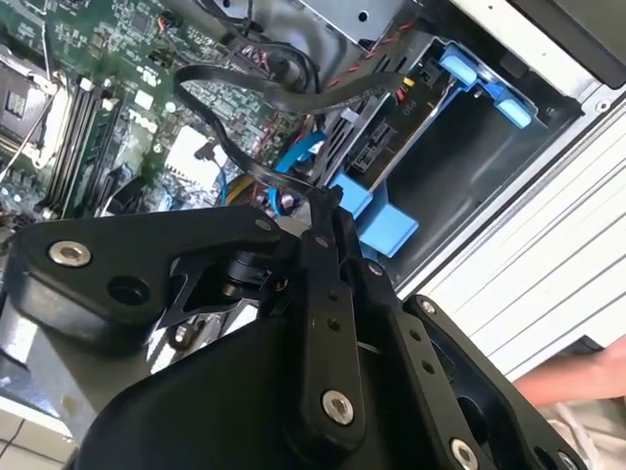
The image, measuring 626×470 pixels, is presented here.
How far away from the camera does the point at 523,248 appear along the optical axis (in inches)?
14.73

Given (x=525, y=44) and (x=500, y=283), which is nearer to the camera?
(x=525, y=44)

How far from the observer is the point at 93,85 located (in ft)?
1.013

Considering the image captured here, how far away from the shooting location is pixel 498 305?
41.3 centimetres

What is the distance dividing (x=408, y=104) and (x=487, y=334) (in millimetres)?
350

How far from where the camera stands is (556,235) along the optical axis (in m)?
0.363

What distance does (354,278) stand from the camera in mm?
121

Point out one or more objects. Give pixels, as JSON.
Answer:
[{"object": "thin black disk wire", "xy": [245, 162]}]

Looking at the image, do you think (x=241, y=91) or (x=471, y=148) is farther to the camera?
(x=241, y=91)

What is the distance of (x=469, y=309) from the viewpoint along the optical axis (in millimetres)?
420

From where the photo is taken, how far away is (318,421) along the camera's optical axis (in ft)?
0.201

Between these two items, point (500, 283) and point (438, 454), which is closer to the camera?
point (438, 454)

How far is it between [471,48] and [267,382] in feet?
0.515

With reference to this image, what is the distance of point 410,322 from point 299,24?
0.875 ft

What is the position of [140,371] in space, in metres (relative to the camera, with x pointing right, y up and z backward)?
(-0.031, -0.025, -0.070)

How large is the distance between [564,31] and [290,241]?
0.421ft

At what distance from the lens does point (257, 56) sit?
0.958 feet

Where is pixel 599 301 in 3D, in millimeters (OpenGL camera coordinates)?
(299, -70, -398)
